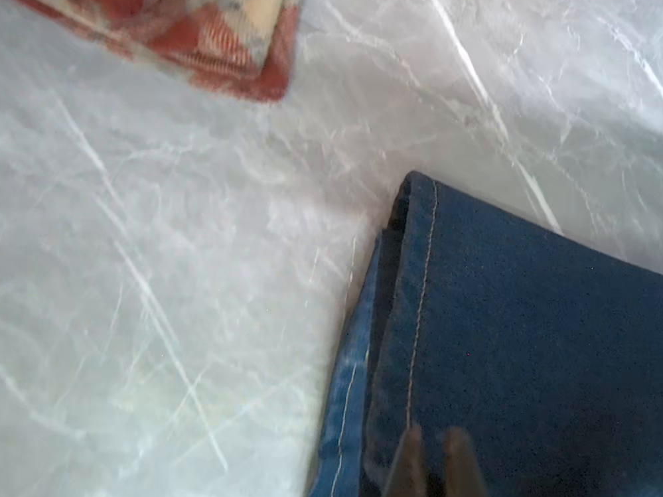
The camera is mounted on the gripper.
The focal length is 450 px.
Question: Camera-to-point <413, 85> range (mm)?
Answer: 251 millimetres

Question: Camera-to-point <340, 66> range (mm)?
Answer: 249 millimetres

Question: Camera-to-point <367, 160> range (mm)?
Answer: 251 millimetres

